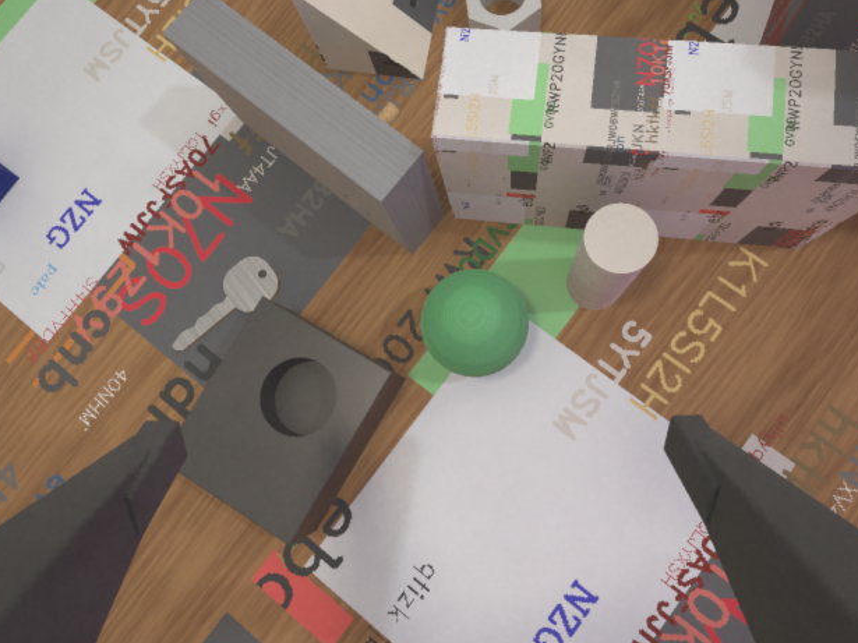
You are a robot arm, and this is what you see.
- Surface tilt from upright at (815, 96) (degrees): 90
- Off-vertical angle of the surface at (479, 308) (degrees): 81
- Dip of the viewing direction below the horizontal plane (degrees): 77
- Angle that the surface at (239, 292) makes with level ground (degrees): 0
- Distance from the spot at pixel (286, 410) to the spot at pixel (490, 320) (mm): 93
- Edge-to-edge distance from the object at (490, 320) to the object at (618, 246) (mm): 21
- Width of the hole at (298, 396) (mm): 30
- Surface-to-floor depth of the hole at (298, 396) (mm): 14
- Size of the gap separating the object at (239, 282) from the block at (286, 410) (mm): 9
